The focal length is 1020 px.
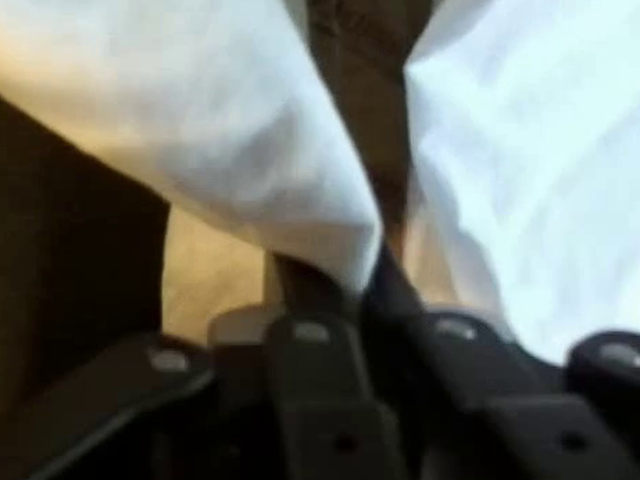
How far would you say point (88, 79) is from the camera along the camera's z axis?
144mm

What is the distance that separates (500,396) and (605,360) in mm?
20

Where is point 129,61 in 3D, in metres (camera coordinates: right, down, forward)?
(-0.028, -0.026, 0.144)

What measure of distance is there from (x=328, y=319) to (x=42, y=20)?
0.191 feet

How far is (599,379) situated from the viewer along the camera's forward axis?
0.13m

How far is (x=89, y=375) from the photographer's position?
0.381ft

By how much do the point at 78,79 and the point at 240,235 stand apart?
0.03 m

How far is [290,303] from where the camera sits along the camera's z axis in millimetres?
141

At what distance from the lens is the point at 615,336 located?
134 mm

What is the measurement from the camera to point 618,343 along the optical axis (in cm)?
13.2

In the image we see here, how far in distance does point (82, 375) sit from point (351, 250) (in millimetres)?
50

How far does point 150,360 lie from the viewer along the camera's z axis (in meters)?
0.12

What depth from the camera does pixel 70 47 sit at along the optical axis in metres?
0.14

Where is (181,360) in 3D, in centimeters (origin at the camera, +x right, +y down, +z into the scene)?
(-1.6, 1.4, 12.0)

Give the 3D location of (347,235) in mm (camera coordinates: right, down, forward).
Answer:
(4, -1, 151)

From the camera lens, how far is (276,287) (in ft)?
0.49
